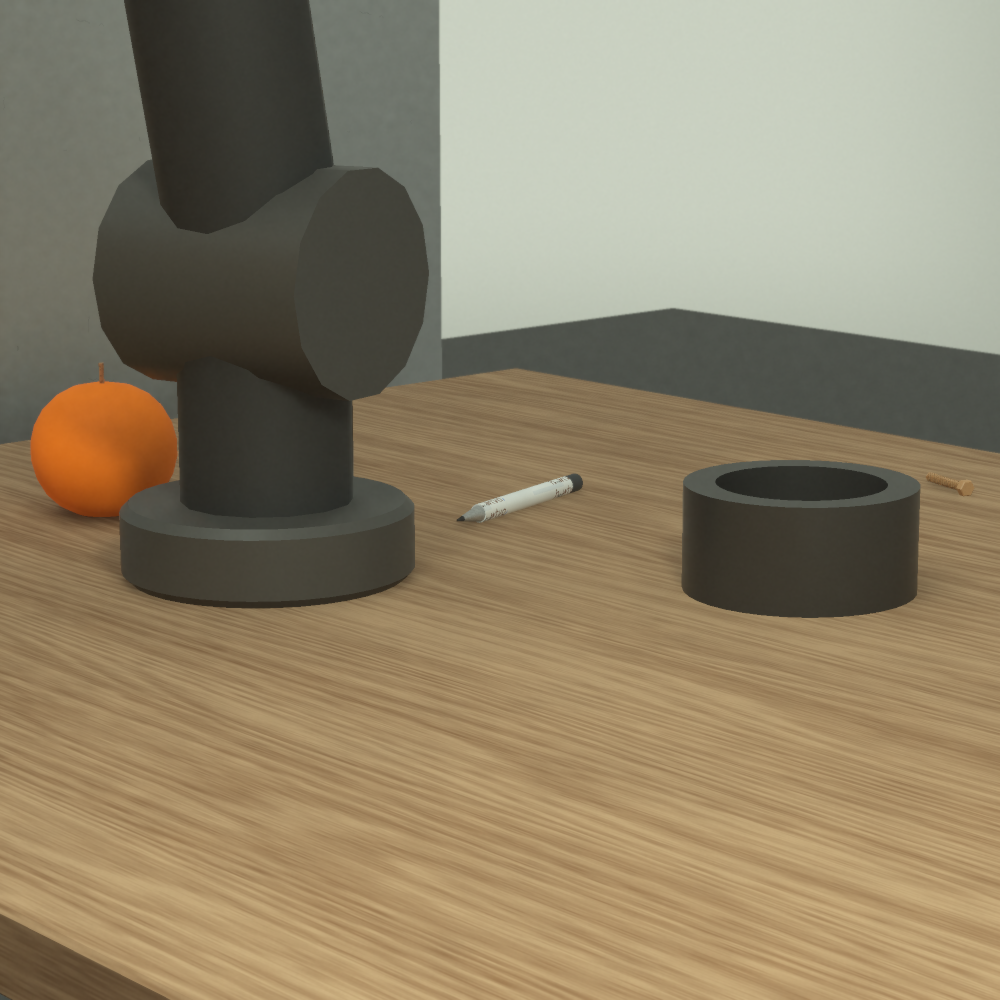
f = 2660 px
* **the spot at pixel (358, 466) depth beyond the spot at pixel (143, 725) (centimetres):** 47.4
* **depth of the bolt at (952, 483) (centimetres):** 138.5
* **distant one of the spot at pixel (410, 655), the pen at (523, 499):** pen at (523, 499)
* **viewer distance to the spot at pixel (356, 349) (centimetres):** 115.7
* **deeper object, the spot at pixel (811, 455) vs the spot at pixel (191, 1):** spot at pixel (811, 455)
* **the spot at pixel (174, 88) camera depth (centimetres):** 111.8
